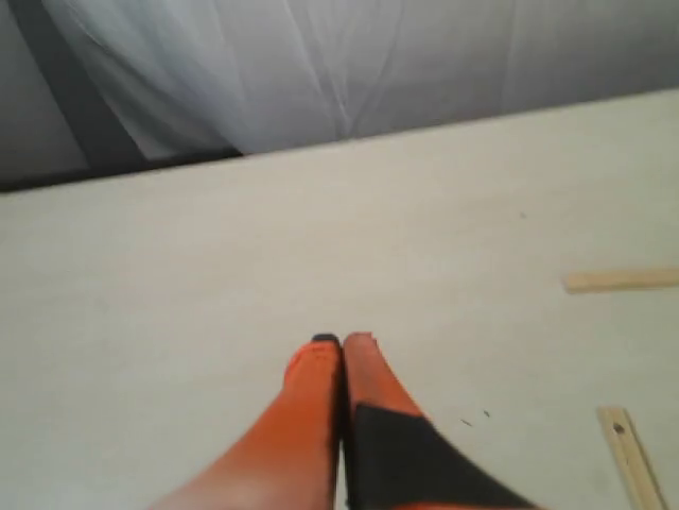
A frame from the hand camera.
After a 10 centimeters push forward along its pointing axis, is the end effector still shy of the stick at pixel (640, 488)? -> Yes.
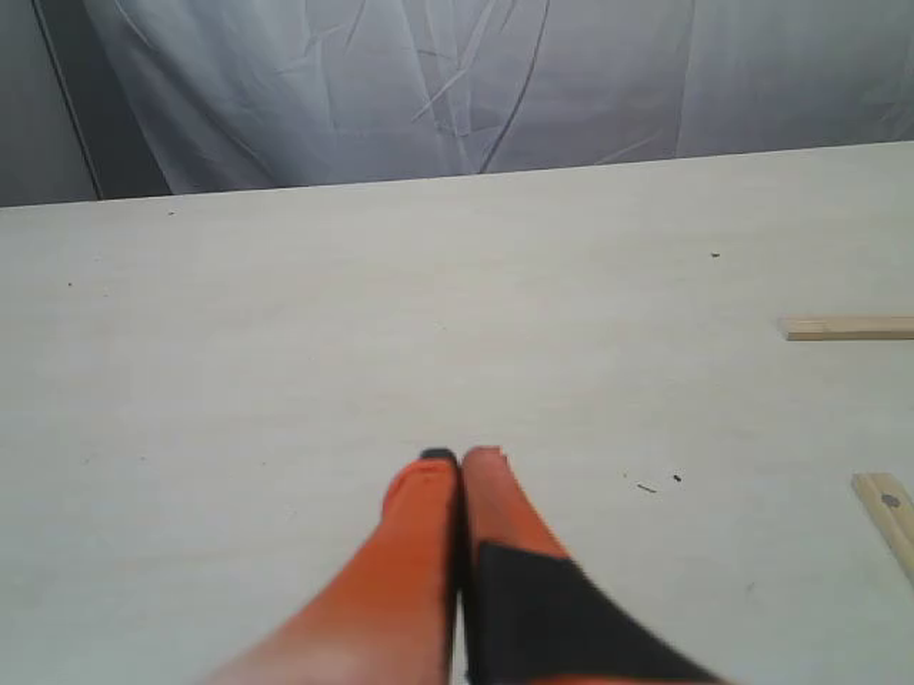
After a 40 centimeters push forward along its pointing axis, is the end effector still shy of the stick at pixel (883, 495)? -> No.
